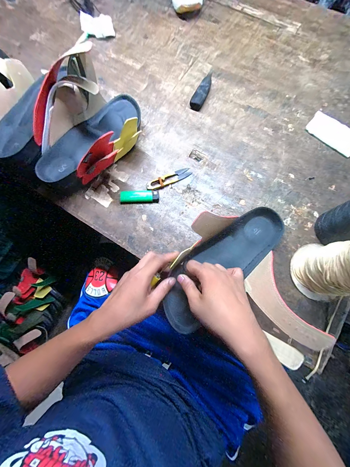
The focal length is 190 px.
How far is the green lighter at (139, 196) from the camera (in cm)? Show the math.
Endpoints: (119, 197), (159, 196)
True size ≈ 8.4 cm
Size in pixels = sqrt((159 - 119)^2 + (197 - 196)^2) = 40 px
Distance = focal length * true size / size in pixels = 190 * 8.4 / 40 = 39.9 cm
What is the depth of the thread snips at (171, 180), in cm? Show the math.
Endpoints: (146, 189), (191, 171)
True size ≈ 10.5 cm
Size in pixels = sqrt((191 - 146)^2 + (189 - 171)^2) = 48 px
Distance = focal length * true size / size in pixels = 190 * 10.5 / 48 = 41.6 cm
